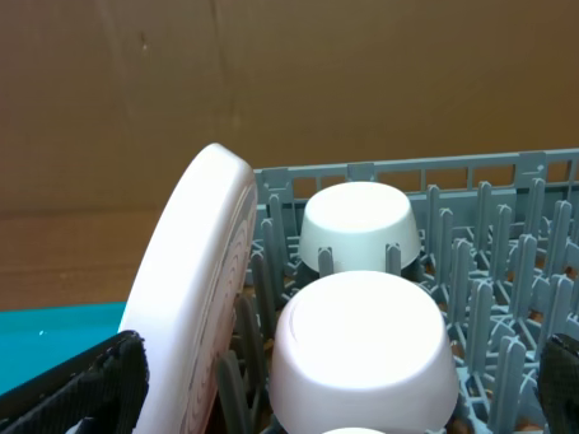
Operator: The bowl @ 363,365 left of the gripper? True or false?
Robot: False.
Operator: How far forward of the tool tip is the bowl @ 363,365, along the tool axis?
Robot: 8.5 cm.
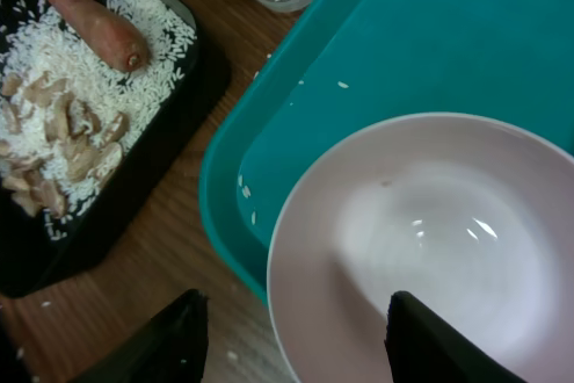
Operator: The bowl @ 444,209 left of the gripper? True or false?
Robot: False.
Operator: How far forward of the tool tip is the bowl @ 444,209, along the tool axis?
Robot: 7.4 cm.
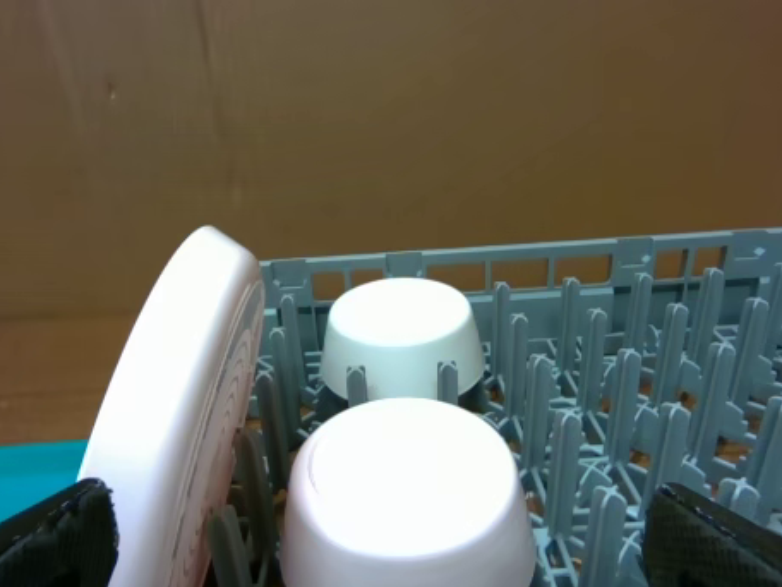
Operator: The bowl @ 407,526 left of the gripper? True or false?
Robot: False.
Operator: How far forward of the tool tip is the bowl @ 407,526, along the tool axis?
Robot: 8.5 cm.
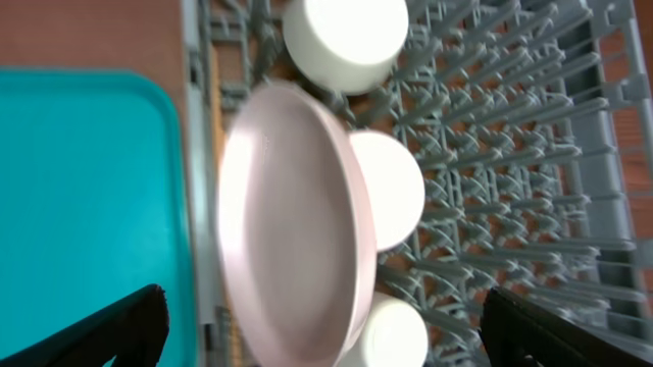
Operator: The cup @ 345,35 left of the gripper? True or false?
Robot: False.
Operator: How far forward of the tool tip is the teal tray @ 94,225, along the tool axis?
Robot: 17.1 cm.
